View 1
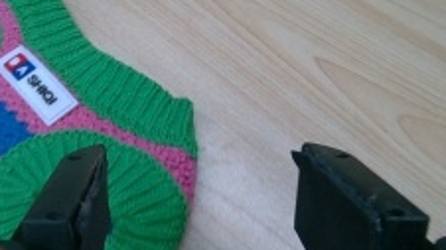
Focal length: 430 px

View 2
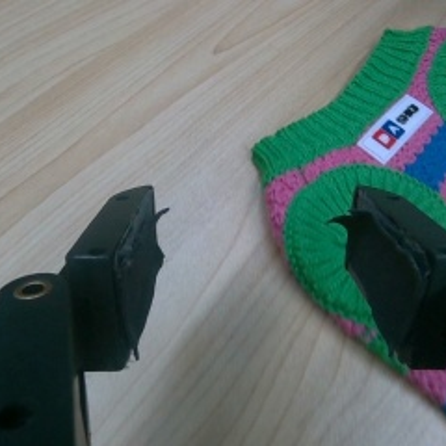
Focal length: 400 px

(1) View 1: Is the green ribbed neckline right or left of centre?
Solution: left
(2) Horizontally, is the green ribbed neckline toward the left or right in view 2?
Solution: right
